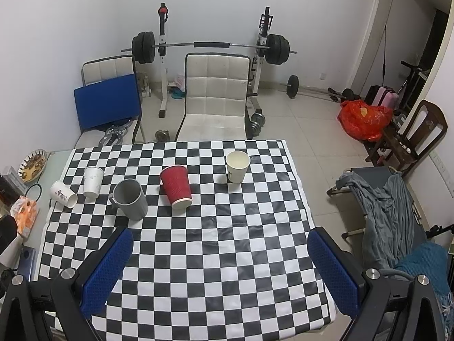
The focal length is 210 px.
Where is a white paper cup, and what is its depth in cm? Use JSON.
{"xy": [237, 160], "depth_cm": 62.0}
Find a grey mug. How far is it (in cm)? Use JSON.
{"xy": [133, 193], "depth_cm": 55.4}
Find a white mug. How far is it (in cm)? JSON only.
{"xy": [61, 193], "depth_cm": 52.5}
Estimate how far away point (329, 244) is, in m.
0.088
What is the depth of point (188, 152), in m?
0.743
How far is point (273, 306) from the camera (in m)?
0.433
